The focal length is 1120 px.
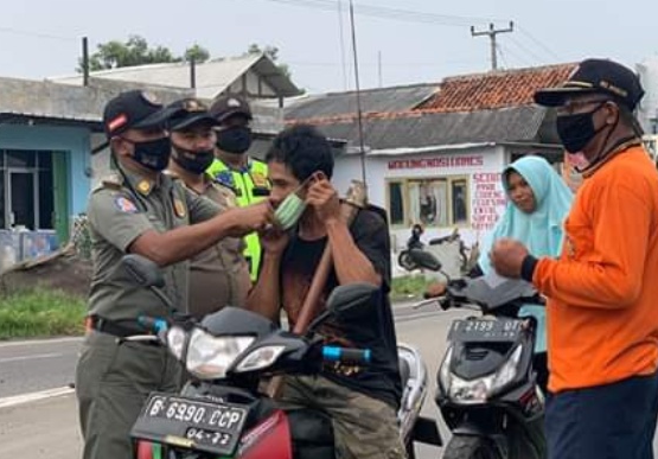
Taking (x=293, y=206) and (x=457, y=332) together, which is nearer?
(x=293, y=206)

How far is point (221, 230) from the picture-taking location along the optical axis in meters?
3.72

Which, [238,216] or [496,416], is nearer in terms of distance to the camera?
[238,216]

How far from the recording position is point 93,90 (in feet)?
84.5

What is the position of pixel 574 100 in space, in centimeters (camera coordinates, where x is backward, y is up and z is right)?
(-365, 42, 80)

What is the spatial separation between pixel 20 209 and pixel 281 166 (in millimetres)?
20203

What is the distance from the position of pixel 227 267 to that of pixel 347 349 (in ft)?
4.33

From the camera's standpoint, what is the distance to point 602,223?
3442 mm

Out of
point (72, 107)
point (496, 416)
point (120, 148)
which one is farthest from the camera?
point (72, 107)

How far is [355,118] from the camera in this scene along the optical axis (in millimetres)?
33663

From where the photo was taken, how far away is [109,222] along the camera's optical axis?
3840 millimetres

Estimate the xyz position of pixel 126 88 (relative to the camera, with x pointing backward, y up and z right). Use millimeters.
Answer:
(-28394, 3586, -5154)

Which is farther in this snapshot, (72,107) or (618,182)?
(72,107)

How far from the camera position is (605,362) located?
138 inches

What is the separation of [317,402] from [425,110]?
29.5 metres

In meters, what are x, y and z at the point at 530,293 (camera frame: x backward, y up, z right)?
(-4.90, -0.28, 0.89)

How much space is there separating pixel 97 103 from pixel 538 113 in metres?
11.6

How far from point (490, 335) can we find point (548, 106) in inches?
56.9

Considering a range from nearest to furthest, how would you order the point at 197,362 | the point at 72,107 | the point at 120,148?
the point at 197,362 → the point at 120,148 → the point at 72,107

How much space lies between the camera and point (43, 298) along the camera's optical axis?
17.9 metres

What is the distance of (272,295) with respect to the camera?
13.5 feet

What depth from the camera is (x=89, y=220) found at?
396 cm

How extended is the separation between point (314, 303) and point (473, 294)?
114 cm
